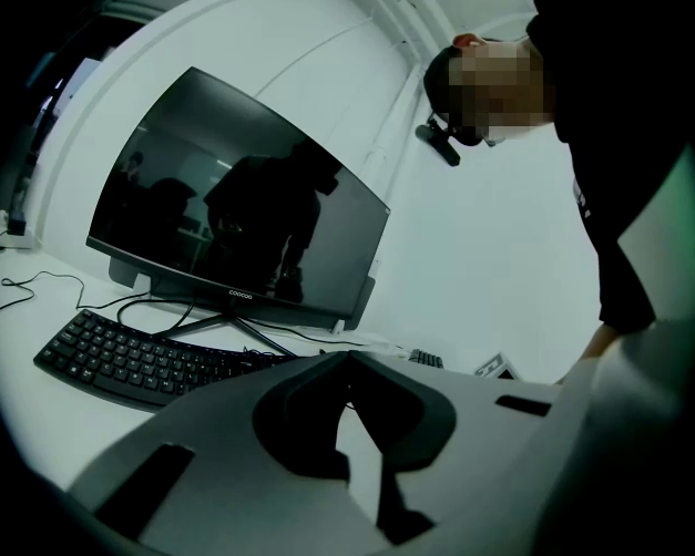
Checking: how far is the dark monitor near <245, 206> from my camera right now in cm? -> Somewhere near 26 cm.
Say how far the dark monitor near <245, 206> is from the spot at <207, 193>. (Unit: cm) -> Close to 7 cm.
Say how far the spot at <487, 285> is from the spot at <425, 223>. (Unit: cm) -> Best guess: 50 cm.
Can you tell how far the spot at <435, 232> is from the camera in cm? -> About 88 cm from the camera.
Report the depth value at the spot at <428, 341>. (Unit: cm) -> About 76 cm from the camera.
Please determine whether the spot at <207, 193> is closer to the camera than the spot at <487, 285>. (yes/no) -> Yes.
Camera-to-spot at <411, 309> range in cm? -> The camera is 87 cm from the spot at <411, 309>.
